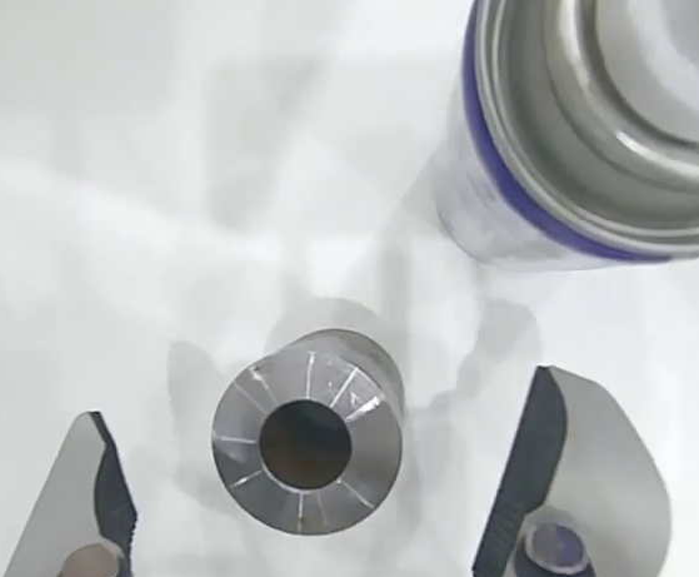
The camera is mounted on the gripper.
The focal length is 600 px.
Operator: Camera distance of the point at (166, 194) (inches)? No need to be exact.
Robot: Looks like 7 inches.
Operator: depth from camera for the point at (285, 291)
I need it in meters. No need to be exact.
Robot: Looks like 0.17 meters.
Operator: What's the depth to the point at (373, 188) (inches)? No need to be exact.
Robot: Approximately 6 inches.
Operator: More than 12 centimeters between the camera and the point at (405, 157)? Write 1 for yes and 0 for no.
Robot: 1
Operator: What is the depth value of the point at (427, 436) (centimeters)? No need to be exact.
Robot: It's roughly 16 centimeters from the lens.
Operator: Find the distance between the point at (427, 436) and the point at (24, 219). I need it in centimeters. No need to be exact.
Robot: The distance is about 13 centimeters.
